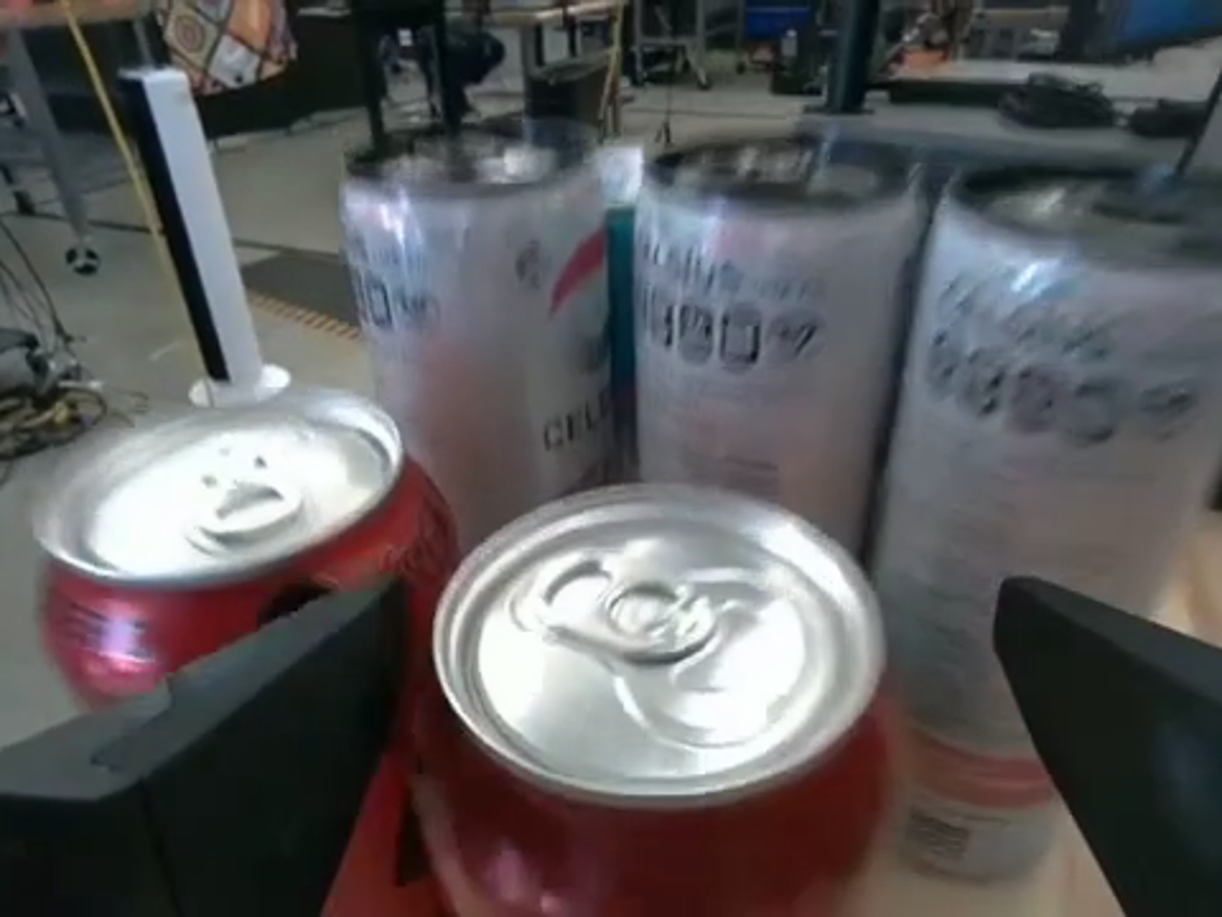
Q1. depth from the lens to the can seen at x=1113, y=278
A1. 12.1 centimetres

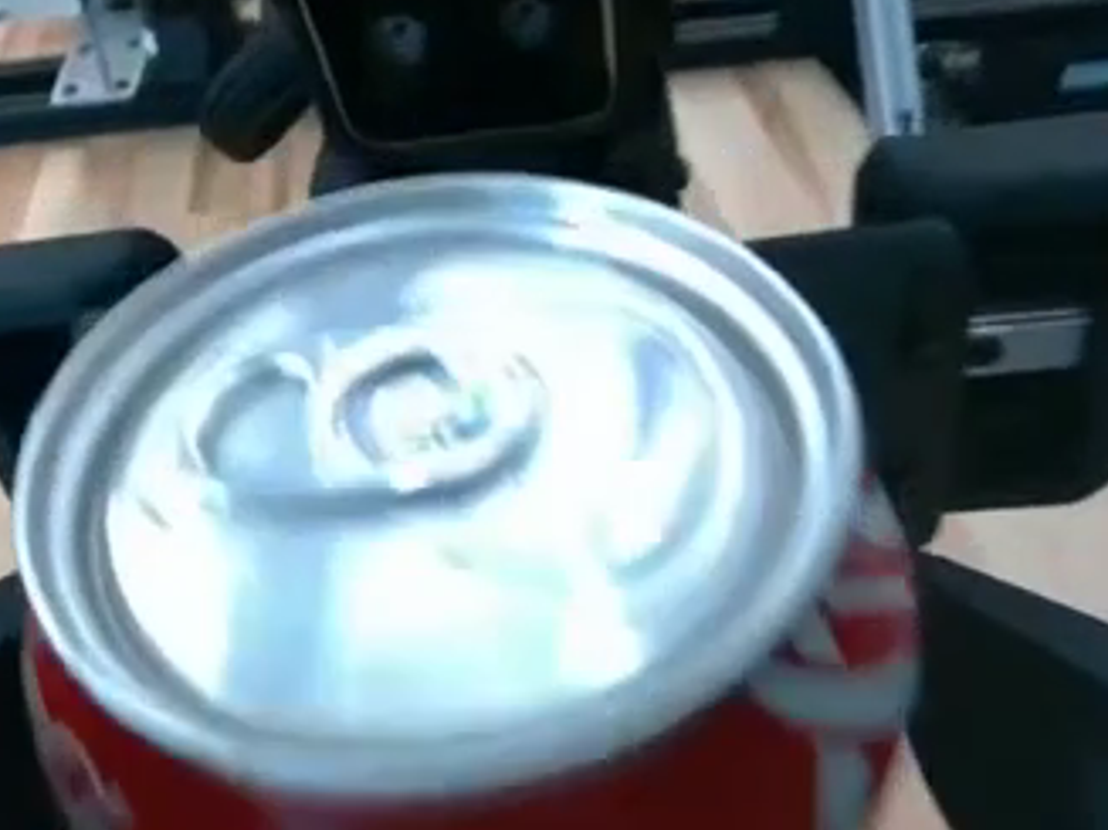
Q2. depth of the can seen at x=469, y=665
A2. 6.4 centimetres

